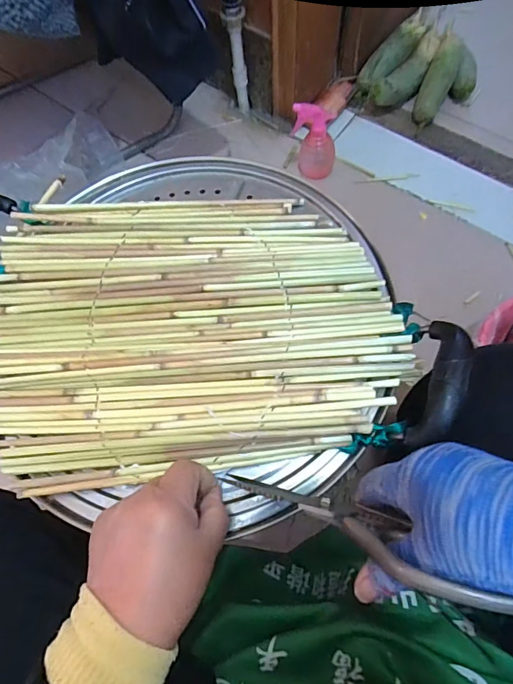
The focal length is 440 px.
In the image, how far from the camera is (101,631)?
0.24 m

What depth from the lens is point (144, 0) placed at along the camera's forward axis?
690 mm

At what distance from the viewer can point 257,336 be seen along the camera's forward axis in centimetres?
37.1

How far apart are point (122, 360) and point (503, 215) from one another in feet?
2.95

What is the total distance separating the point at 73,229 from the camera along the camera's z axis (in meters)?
0.40

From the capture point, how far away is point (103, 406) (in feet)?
1.16

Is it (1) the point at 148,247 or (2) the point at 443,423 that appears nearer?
(2) the point at 443,423

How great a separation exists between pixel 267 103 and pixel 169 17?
41.0cm

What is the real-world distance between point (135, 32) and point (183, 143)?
0.38 meters

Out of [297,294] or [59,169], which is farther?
[59,169]

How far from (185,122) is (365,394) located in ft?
3.37

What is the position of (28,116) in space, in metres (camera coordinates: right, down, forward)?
(-0.626, -0.620, 1.203)

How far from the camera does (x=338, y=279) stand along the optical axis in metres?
0.39

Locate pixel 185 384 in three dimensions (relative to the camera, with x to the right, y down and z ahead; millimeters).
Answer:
(-57, 34, 350)

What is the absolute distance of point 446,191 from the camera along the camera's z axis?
958mm

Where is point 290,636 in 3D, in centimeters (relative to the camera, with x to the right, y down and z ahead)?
(2.5, 21.2, 31.4)

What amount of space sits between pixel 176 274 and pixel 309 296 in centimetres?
12.2

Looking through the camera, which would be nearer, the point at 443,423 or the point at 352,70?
the point at 443,423

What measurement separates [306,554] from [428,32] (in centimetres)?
121.9

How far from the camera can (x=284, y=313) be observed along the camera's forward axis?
38.0 cm

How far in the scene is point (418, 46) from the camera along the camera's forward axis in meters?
1.07

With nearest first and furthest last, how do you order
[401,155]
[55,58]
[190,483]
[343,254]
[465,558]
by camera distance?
[465,558]
[190,483]
[343,254]
[401,155]
[55,58]

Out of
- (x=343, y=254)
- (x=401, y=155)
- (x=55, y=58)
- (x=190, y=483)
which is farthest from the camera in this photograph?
(x=55, y=58)
